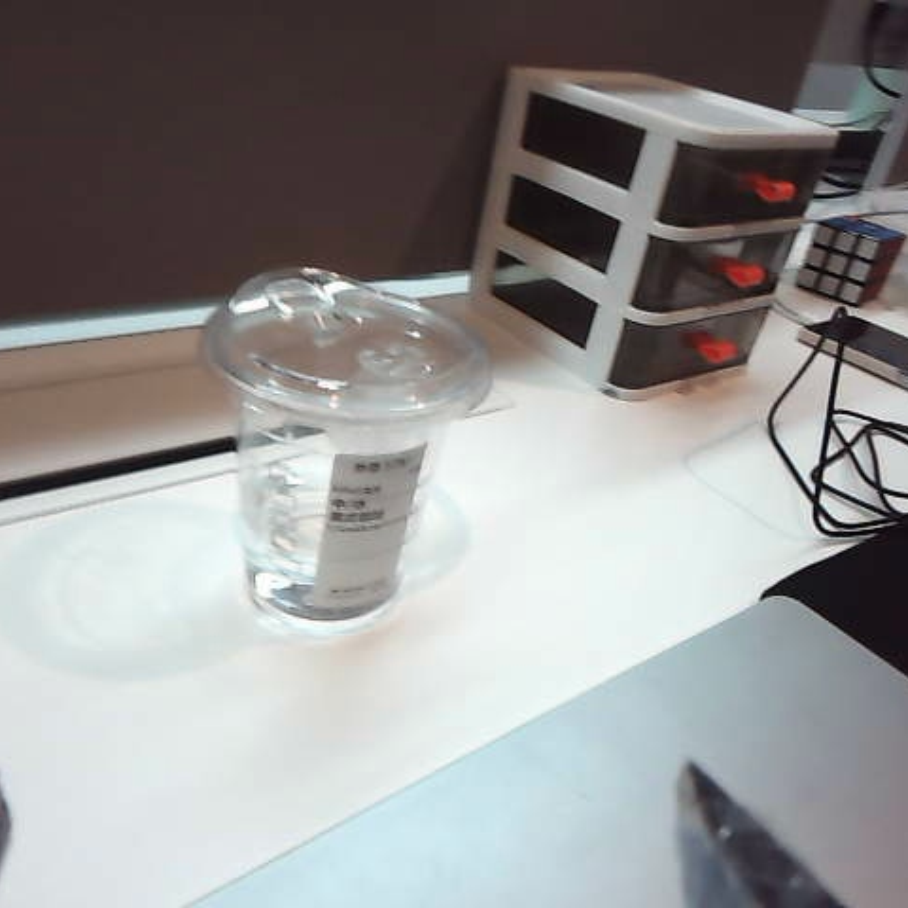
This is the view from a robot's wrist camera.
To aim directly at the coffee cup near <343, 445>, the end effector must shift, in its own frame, down.
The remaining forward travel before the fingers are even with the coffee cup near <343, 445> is 17 centimeters.
